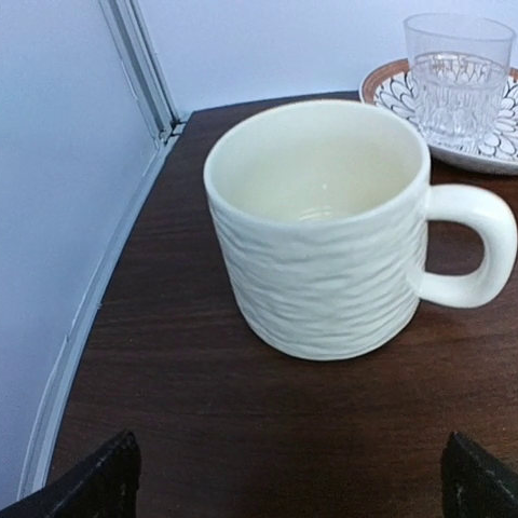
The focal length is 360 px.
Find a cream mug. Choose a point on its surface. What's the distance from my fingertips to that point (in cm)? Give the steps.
Where the fingertips would meet: at (292, 457), depth ≈ 9.3 cm
Cream mug: at (323, 199), depth ≈ 19.5 cm
Ahead = object depth − fingertip depth = 19.5 − 9.3 = 10.2 cm
Right of the fingertips ≈ 1.8 cm
Down from the fingertips ≈ -9.1 cm
Straight-line distance = √(ahead² + right² + down²) = √(10.2² + 1.8² + (-9.1)²) = 13.8 cm
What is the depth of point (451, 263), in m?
0.196
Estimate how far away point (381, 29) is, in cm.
32.5
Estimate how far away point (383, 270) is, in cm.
12.8
